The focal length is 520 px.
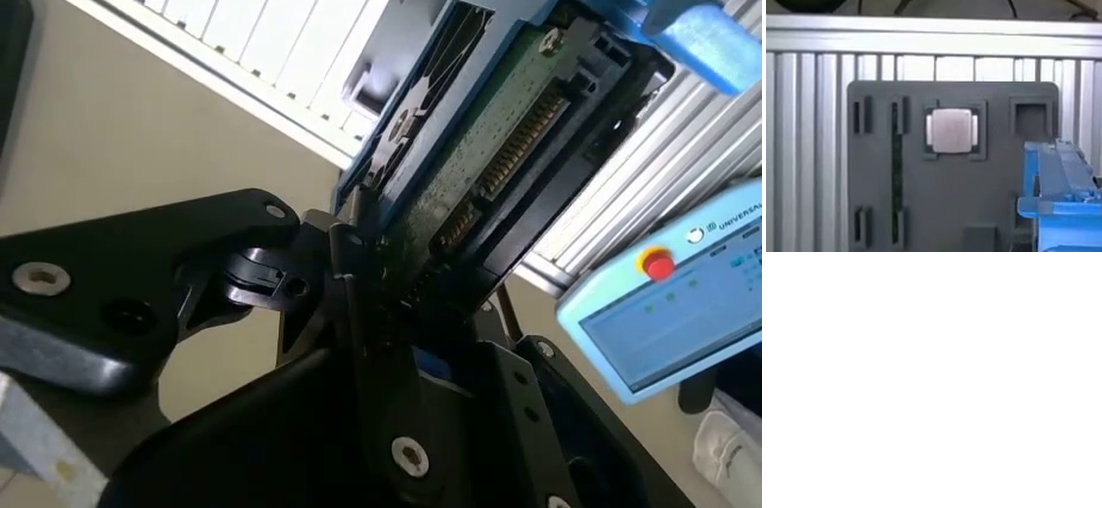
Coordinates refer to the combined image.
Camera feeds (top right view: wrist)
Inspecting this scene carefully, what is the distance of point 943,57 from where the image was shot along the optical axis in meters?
0.52

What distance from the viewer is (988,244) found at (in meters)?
0.46

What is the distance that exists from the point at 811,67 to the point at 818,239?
0.17 meters

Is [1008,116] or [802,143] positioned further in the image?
[802,143]

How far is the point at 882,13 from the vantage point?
1.30 metres

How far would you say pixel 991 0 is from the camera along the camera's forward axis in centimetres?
125.2

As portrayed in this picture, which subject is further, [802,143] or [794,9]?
[794,9]

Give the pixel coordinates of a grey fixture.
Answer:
(903, 211)

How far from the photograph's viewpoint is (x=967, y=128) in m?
0.50

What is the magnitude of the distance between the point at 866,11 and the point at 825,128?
2.699 feet

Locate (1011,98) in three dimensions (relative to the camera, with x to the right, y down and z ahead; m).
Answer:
(0.075, -0.026, 0.498)

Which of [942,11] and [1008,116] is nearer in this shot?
[1008,116]

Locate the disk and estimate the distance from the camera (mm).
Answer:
[1068, 231], 117 mm

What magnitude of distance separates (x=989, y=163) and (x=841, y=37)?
19.1cm

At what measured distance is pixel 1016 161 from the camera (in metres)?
0.51

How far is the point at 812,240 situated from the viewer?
21.36 inches

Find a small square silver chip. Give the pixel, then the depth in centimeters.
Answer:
(950,129), 50.1 centimeters

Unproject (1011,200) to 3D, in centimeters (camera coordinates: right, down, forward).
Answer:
(7.7, 7.2, 50.8)

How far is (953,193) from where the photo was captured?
0.52 meters

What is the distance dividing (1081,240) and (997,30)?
0.41 metres
